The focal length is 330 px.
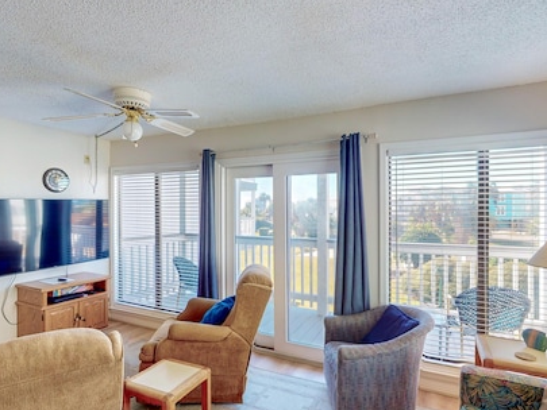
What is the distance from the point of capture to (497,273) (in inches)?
99.6

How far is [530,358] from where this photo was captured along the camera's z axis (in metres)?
1.90

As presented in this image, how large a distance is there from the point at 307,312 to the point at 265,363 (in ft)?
2.10

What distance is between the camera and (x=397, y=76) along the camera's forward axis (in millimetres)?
2286

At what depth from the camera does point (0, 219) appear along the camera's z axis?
3253mm

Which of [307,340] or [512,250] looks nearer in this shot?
[512,250]

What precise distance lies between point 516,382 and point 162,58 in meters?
2.67

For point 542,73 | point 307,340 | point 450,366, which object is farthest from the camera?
point 307,340

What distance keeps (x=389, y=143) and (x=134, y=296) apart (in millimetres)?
3683

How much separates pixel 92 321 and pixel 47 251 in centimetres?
97

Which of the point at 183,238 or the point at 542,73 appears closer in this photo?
the point at 542,73

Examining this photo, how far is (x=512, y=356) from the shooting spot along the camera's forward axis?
76.0 inches

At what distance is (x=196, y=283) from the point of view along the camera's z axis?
3.88 meters

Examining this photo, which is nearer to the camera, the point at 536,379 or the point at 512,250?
the point at 536,379

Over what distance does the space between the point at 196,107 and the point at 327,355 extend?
2.36 metres

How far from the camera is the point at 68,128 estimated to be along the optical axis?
12.6 feet

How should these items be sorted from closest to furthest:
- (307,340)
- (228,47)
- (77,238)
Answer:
(228,47), (307,340), (77,238)

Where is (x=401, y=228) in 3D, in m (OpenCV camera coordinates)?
(1.13, 0.21, 2.87)

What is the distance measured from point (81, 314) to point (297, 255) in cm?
256

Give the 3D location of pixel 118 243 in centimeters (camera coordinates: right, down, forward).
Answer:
(-210, 52, 446)

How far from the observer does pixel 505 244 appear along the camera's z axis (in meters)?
2.50

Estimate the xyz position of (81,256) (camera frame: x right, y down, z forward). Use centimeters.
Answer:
(-231, 63, 397)

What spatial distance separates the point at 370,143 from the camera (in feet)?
9.64
